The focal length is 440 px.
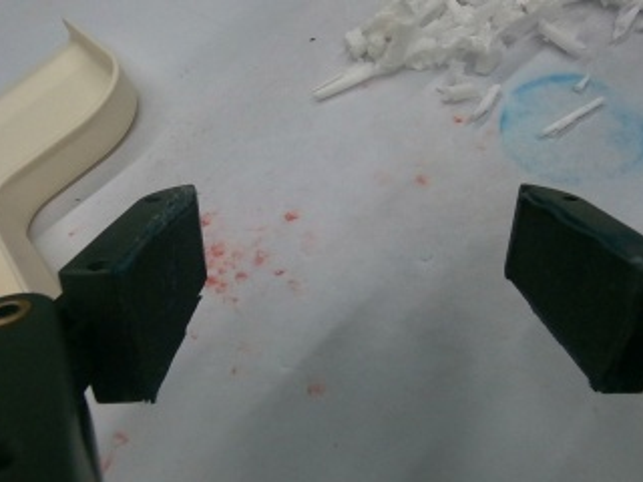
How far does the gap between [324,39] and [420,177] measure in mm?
92

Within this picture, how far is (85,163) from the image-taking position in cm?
18.2

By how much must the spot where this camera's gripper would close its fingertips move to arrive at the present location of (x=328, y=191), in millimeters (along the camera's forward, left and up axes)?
(45, 5, 13)

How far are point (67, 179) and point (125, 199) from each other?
2.9 centimetres

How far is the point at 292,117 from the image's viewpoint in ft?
0.576

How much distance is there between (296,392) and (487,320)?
0.056 metres

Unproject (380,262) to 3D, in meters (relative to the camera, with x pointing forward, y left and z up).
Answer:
(0.134, -0.018, -0.006)

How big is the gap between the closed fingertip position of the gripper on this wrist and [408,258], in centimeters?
3.3

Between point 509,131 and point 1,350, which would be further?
point 509,131

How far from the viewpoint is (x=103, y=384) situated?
78 millimetres

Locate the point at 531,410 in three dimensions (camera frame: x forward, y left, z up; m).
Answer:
(0.104, -0.051, -0.041)

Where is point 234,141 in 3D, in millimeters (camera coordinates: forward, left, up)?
(176, 35, 40)

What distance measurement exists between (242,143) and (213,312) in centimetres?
7.1

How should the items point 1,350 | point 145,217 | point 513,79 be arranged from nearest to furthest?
1. point 1,350
2. point 145,217
3. point 513,79

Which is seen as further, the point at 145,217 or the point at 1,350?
the point at 145,217

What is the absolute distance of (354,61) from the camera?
184 mm

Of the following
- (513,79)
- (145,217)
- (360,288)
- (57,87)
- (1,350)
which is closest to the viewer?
(1,350)

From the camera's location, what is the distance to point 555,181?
133 mm

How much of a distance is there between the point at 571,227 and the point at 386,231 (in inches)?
2.52

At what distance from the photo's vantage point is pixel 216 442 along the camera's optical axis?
0.388ft

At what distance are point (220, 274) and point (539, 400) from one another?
0.100m

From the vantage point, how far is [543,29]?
0.165 meters

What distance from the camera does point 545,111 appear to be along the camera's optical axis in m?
0.147

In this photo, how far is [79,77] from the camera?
22.4cm

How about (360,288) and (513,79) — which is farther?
(513,79)

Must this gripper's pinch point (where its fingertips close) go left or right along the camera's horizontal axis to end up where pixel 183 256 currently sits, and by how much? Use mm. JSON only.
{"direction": "left", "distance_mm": 38}

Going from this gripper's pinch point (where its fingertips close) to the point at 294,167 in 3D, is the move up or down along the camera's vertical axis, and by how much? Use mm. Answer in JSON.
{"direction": "up", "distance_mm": 22}
